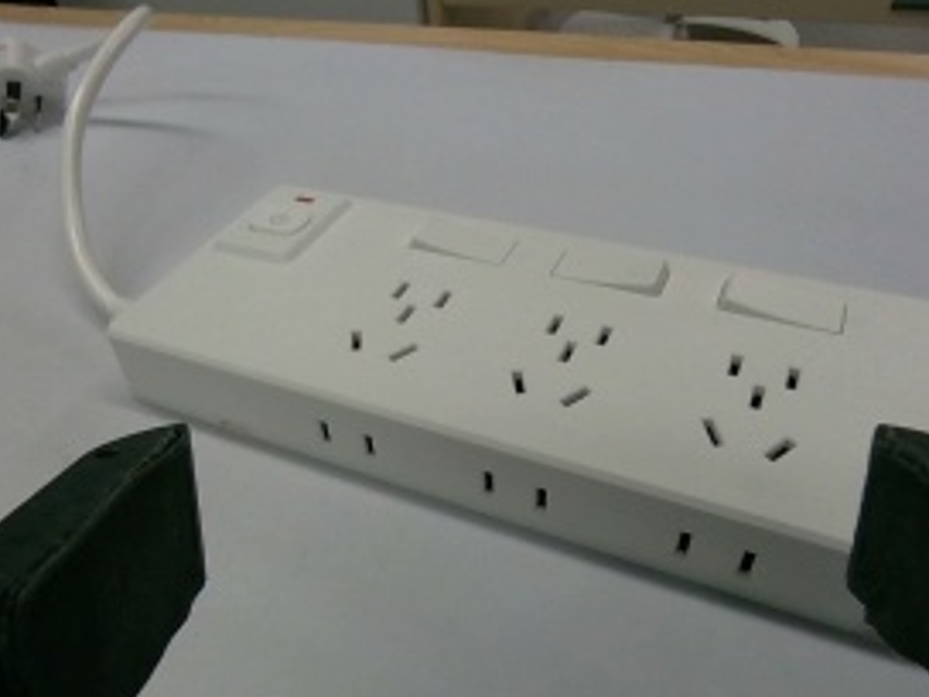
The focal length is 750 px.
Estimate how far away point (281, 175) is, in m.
0.31
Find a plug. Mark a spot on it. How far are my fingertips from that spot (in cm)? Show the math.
Where the fingertips would meet: pixel (515, 449), depth ≈ 11.2 cm
Plug: pixel (18, 73), depth ≈ 34.3 cm
Forward = object depth − fingertip depth = 34.3 − 11.2 = 23.1 cm
Right of the fingertips ≈ -21.3 cm
Down from the fingertips ≈ -16.1 cm
Straight-line distance = √(forward² + right² + down²) = √(23.1² + (-21.3)² + (-16.1)²) = 35.3 cm
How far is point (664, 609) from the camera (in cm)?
15.5
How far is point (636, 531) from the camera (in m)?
0.16
